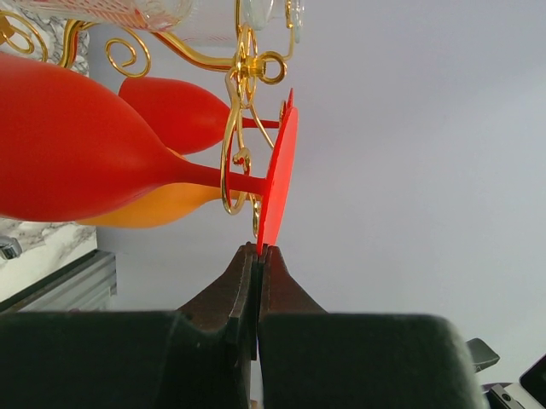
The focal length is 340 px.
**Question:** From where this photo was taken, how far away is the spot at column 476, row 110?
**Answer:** 46.4 centimetres

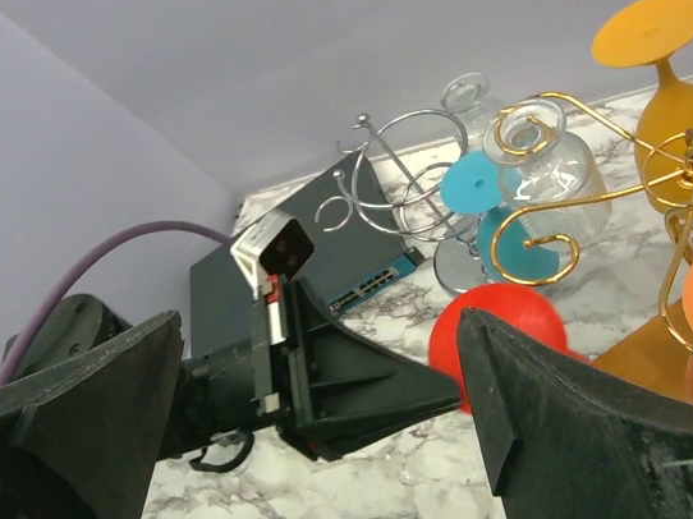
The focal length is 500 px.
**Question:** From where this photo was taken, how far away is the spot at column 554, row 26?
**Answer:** 67.4 centimetres

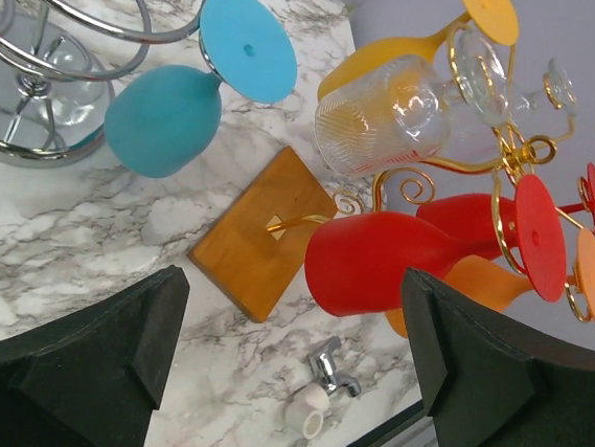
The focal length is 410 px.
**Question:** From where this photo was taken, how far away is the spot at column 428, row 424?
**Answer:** 67.4 centimetres

